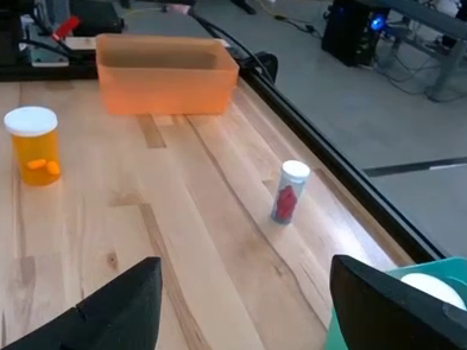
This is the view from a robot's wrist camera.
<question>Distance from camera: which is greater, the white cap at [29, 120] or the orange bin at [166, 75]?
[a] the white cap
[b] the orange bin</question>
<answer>[b] the orange bin</answer>
